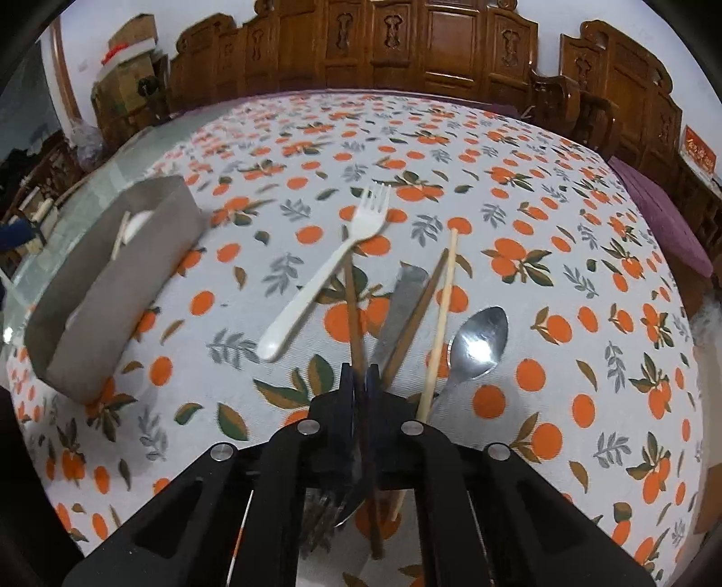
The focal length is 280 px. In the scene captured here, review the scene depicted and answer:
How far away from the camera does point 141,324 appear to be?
167mm

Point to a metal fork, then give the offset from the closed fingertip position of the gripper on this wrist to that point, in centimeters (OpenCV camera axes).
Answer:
(323,510), offset (-1.8, 6.0, -2.6)

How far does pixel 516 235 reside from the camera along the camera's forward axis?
199 mm

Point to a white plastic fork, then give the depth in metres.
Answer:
[330,271], 0.180 metres

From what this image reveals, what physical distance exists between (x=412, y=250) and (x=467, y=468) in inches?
5.96

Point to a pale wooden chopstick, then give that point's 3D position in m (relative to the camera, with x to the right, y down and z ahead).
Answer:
(442, 316), at (0.048, 0.007, 0.157)

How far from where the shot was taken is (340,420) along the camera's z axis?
0.085 meters

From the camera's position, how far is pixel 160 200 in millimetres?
219

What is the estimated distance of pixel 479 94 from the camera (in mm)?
784

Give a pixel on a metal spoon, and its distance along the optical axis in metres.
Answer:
[479, 343], 0.136 metres

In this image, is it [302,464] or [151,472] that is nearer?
[302,464]

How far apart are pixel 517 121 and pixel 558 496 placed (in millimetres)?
606

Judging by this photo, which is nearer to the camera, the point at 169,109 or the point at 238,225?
the point at 238,225

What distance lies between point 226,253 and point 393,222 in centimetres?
13.5

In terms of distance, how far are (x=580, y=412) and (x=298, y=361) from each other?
6.71 inches

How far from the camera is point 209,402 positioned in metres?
0.135

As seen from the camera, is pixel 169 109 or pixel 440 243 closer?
pixel 440 243

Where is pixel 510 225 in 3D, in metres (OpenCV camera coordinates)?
(0.129, -0.068, 0.206)

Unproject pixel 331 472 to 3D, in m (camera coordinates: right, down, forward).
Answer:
(-0.008, 0.046, 0.066)

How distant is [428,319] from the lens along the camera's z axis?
15.9cm

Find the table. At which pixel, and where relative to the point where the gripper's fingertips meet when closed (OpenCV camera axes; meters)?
(564, 212), offset (0.213, -0.132, 0.091)

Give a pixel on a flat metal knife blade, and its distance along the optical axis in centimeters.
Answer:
[400, 303], 16.5 centimeters

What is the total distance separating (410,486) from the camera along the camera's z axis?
6.8cm
